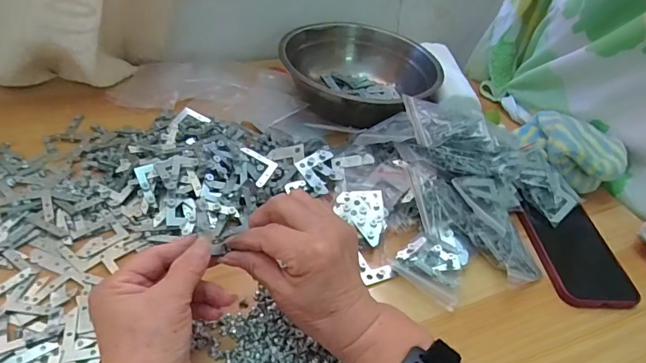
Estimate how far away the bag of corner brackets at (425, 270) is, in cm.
39.5
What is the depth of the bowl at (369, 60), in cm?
58.6
